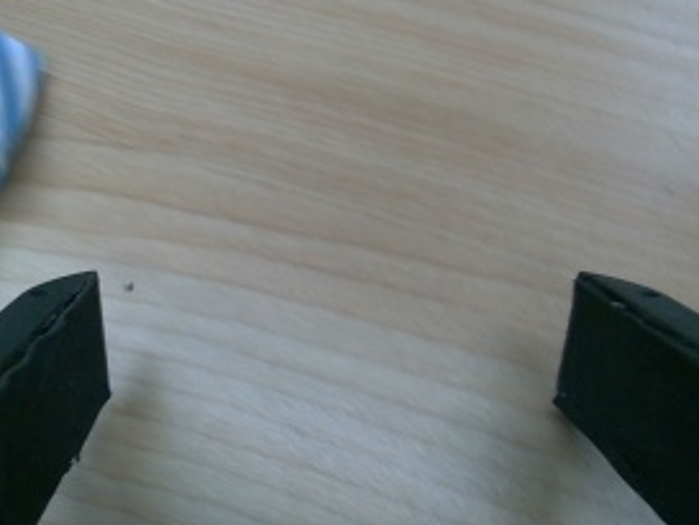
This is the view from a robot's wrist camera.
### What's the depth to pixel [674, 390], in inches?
2.7

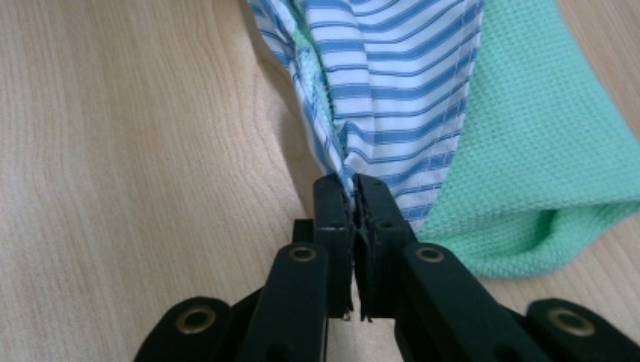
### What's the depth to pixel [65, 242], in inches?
4.2

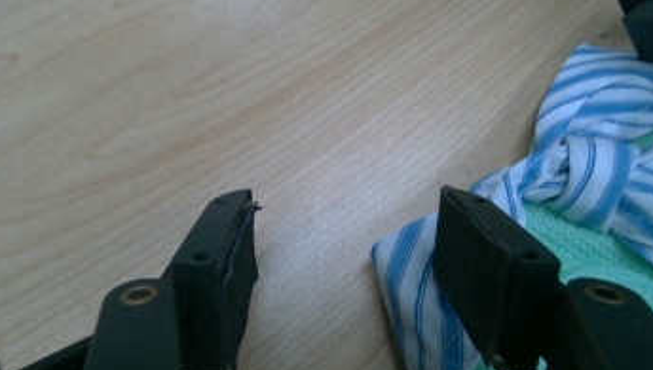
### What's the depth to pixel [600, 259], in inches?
4.5

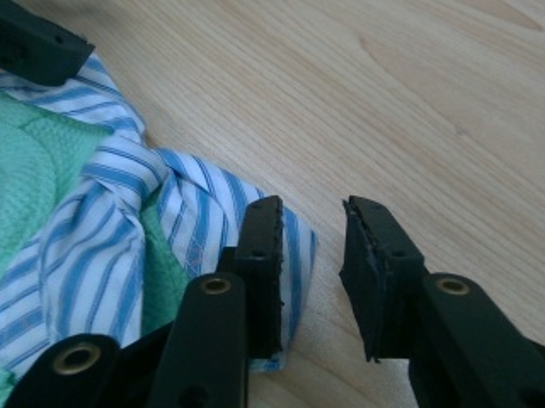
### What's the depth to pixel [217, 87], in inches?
6.0

